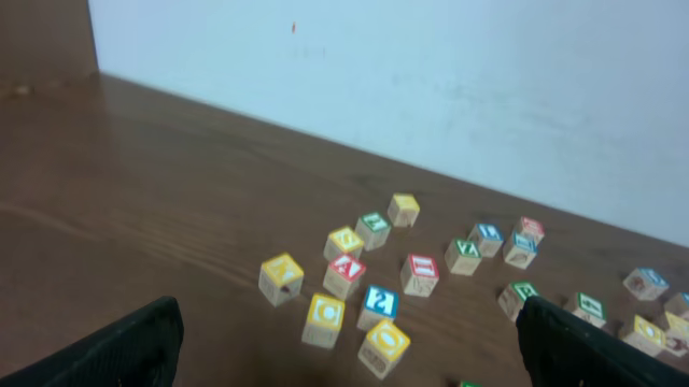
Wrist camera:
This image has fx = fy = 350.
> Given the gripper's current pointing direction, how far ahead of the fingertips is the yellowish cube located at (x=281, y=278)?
18.0 centimetres
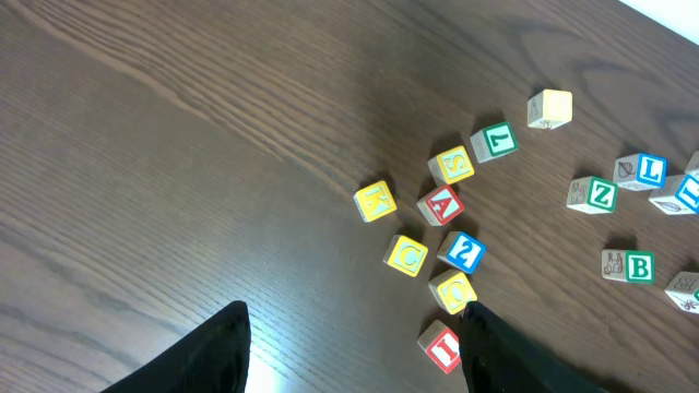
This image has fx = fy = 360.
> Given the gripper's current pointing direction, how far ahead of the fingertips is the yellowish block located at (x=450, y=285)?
18.7 centimetres
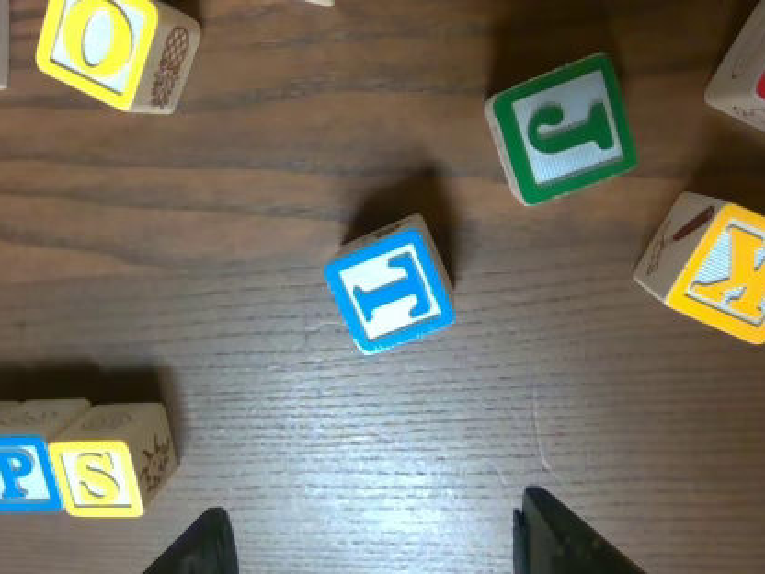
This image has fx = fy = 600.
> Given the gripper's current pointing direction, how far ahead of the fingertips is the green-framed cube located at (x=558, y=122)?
8.8 centimetres
